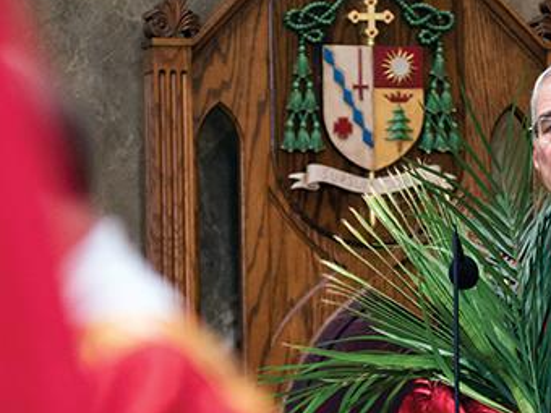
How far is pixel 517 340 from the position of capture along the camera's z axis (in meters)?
10.0

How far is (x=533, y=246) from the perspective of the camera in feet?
34.6

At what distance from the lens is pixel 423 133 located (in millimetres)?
12971

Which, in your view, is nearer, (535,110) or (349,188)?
(535,110)

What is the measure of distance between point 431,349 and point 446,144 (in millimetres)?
2921

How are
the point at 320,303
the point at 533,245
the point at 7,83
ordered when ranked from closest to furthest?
the point at 7,83 → the point at 533,245 → the point at 320,303

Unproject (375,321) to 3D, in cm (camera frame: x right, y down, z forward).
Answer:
(23, 27, 1043)

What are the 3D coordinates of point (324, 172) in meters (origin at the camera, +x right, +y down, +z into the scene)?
(0.14, -0.10, 12.91)

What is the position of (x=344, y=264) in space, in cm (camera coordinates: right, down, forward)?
(20, 17, 1297)

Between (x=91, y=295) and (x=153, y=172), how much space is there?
10370 millimetres

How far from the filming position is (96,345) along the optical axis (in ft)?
7.87

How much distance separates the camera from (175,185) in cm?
1278

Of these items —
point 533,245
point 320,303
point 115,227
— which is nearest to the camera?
point 115,227

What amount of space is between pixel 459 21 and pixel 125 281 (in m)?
10.6

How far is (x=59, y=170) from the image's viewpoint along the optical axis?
6.88 ft

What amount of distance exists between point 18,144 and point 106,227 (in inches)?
35.2

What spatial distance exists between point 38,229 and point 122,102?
11.5 m

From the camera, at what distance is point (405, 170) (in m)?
12.5

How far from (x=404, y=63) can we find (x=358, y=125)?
0.73 ft

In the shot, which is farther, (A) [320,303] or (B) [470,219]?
(A) [320,303]

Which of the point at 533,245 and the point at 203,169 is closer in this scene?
the point at 533,245

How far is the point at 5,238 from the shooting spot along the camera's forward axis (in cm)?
167

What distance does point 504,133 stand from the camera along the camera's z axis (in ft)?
37.7
